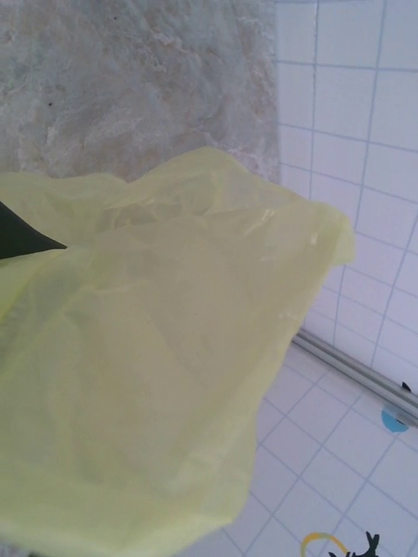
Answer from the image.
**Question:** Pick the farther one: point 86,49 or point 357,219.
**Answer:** point 357,219

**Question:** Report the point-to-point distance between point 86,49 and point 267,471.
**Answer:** ~0.638 metres

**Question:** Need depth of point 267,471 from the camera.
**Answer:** ~0.586 metres

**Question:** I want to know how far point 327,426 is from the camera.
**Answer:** ~0.623 metres

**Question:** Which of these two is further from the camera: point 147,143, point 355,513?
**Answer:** point 355,513

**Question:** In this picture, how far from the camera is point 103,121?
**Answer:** ~0.298 metres

